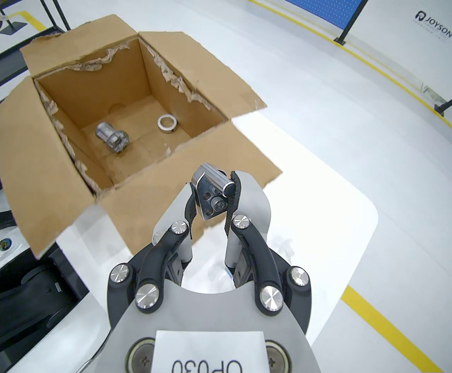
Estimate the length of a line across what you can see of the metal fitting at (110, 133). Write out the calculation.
True span ≈ 7.7 cm
Opposite edges: (100, 123), (124, 147)
Apparent span = √((124 − 100)² + (147 − 123)²) = 34 px
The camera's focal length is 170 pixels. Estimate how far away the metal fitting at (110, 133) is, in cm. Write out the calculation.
Distance from the camera = focal length × true span / apparent span = 170 × 7.7 / 34 = 38.5 cm
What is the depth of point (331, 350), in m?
0.804
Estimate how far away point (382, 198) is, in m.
1.174
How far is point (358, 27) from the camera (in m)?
1.733
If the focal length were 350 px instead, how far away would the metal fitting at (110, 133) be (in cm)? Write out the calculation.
Distance from the camera = focal length × true span / apparent span = 350 × 7.7 / 34 = 79.3 cm
